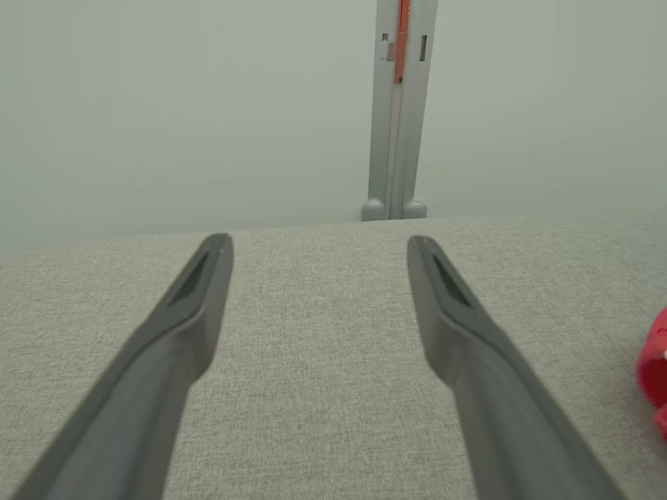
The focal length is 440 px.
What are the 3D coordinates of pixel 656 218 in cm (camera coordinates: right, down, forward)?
(31.8, -3.1, 44.0)

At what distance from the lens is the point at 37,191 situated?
0.641 meters

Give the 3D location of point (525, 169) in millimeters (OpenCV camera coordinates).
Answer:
(317, -134, 730)

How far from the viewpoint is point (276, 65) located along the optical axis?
23.60 inches

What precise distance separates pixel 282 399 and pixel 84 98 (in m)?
0.560

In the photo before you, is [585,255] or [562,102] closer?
[585,255]

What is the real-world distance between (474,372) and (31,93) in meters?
0.706

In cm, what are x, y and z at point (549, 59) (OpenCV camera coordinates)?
(31.6, -28.0, 63.5)

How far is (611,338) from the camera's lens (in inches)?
11.07

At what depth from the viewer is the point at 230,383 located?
24.6cm

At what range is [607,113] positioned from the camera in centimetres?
69.3

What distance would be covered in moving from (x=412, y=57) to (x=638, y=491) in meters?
0.564

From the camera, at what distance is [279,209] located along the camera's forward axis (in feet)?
2.365

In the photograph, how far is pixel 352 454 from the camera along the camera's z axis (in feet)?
0.701

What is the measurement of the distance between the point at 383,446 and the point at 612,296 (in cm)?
20.8

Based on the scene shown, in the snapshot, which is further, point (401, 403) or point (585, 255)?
point (585, 255)

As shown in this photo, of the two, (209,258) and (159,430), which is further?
(209,258)

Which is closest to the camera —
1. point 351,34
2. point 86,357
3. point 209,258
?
point 209,258

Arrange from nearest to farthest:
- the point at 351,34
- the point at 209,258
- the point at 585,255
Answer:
the point at 209,258 < the point at 585,255 < the point at 351,34

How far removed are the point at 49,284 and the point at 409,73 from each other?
530 mm

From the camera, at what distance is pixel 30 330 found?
0.933 ft

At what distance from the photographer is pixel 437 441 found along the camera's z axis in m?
0.220

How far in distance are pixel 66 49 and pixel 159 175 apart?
210 mm
